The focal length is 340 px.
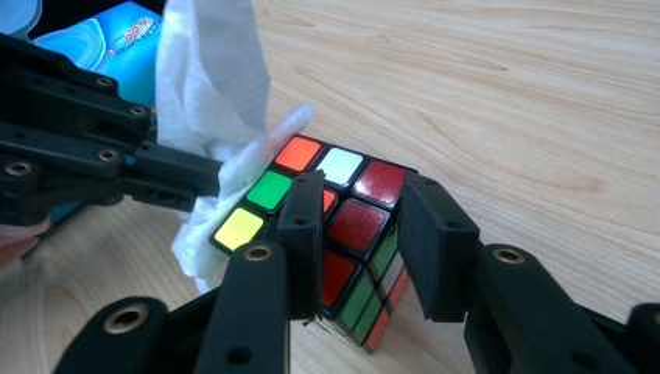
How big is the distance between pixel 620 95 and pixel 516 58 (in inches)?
2.39

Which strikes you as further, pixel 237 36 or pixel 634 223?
pixel 634 223

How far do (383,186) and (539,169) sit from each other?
0.347 feet

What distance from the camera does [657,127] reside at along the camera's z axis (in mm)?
160

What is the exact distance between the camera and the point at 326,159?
0.376ft

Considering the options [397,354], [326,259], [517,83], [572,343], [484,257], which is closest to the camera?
[572,343]

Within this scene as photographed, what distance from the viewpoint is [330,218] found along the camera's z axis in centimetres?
9.9

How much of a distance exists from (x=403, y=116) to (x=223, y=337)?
184mm

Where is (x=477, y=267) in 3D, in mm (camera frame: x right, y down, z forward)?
(31, 17, 70)

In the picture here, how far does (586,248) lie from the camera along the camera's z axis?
0.14m

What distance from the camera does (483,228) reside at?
15.3 centimetres

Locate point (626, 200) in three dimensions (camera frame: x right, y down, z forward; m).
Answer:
(0.128, 0.005, 0.144)

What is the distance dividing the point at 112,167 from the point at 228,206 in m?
0.04

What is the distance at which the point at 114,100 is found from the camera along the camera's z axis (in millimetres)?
132

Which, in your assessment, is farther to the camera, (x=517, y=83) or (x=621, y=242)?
(x=517, y=83)

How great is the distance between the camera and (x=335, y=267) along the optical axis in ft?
0.30

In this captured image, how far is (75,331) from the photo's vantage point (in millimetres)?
180

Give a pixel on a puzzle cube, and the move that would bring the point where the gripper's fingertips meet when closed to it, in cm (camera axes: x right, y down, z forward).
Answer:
(343, 234), offset (-0.5, 0.5, -1.7)
